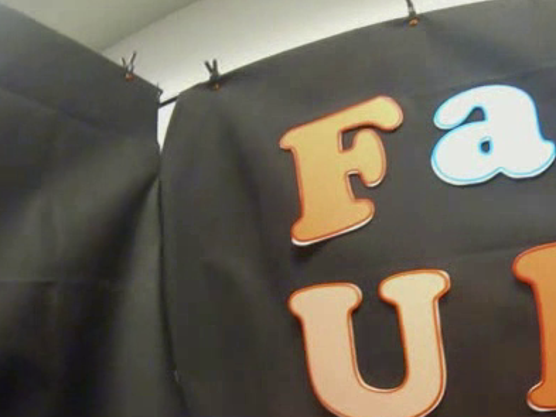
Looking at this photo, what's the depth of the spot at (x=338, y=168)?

41.1 in or so.

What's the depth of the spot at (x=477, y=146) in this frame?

About 34.6 in.

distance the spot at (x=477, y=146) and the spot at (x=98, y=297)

Best guess: 32.8 in.

